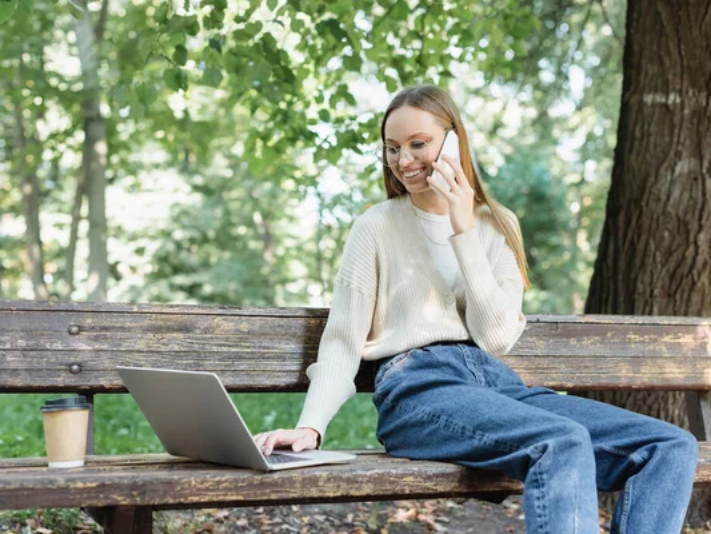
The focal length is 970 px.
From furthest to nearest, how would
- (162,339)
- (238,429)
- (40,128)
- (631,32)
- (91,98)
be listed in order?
(40,128)
(91,98)
(631,32)
(162,339)
(238,429)

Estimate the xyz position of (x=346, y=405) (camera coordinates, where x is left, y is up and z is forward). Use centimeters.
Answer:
(9, -127, 894)

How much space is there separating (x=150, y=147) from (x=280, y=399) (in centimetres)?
1061

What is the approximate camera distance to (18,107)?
13496mm

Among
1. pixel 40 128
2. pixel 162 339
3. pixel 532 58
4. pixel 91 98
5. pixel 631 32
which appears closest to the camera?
pixel 162 339

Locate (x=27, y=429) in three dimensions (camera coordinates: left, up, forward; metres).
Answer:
(2.19, -1.08, 6.43)

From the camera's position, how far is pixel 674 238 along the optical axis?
14.5ft

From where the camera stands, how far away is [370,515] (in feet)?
14.0

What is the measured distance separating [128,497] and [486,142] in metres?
16.9

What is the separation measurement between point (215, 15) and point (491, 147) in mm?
14723

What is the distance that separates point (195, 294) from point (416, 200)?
15387 mm

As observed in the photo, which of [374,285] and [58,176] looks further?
[58,176]

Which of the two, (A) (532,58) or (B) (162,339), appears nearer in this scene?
(B) (162,339)

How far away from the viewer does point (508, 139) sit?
18607mm

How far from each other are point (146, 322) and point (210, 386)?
968mm

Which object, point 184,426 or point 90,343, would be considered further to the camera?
point 90,343

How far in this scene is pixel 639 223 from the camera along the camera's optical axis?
4488mm

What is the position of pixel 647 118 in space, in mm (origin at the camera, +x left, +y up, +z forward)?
(-1357, 691, 4528)

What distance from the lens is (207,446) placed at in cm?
247

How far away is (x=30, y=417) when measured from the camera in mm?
7262

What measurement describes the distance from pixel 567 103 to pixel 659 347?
12.3 m

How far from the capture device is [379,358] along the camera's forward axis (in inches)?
120

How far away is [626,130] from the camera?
4605mm
